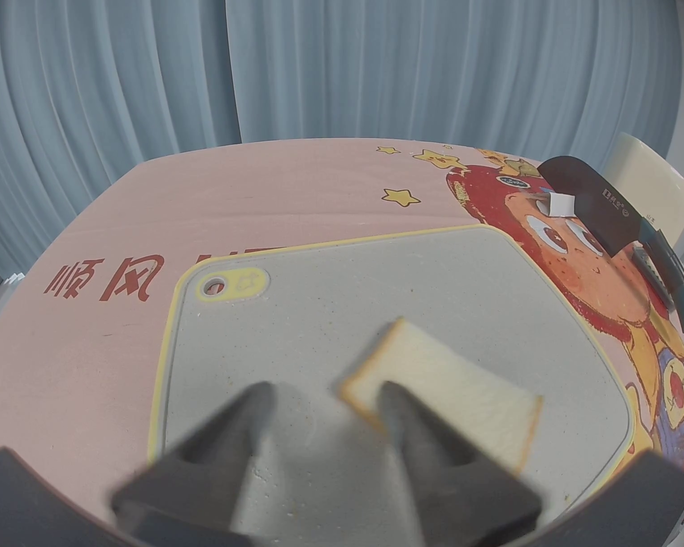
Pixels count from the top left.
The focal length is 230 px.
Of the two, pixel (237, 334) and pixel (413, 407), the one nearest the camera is pixel (413, 407).
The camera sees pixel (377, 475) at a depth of 7.0 centimetres.
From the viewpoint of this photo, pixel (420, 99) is 72.3 centimetres away.
